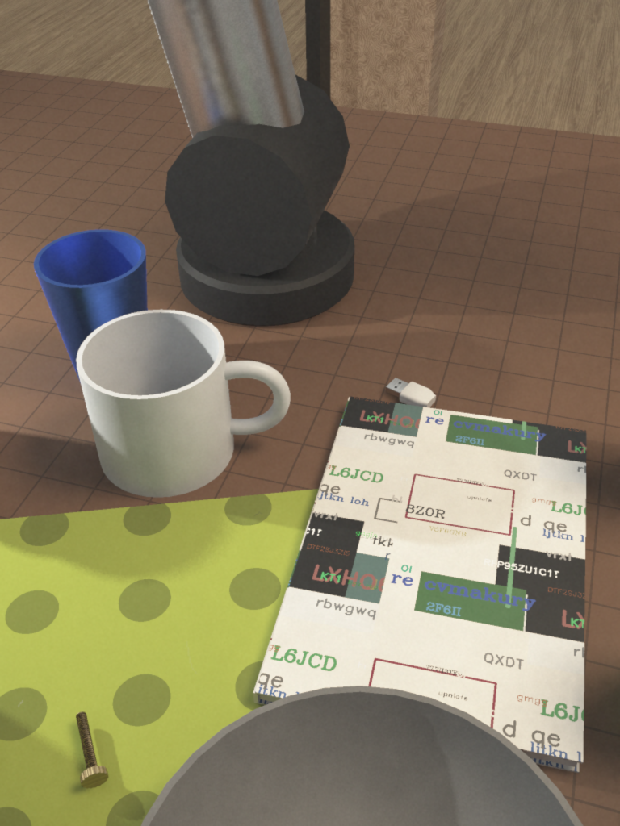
Behind the bolt seen at x=93, y=770, at a greater camera distance, sits the USB stick seen at x=411, y=393, by 8 inches.
The distance from the camera to the spot at x=134, y=60 comes out to 120 inches.
From the bolt seen at x=93, y=770 to the spot at x=431, y=632 it is 7 inches.
In the comparison between the spot at x=391, y=811 and the book seen at x=446, y=573, the closer to the camera is the spot at x=391, y=811.
The spot at x=209, y=75 and the book seen at x=446, y=573 are 13 inches apart.
